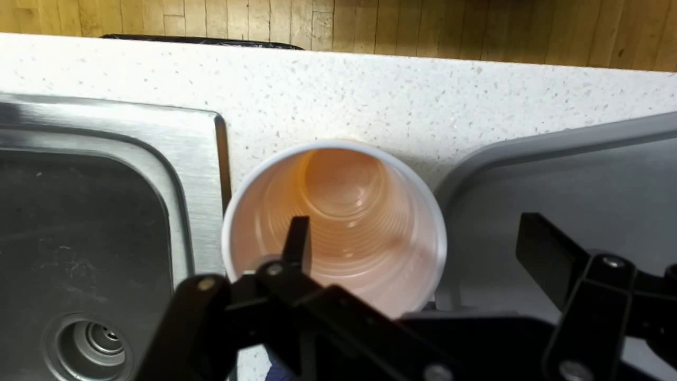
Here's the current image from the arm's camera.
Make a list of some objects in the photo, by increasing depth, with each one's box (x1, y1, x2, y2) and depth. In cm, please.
- black object: [136, 214, 677, 381], 9.0 cm
- gray plastic tray: [435, 113, 677, 380], 26.5 cm
- stainless steel sink: [0, 95, 230, 381], 42.4 cm

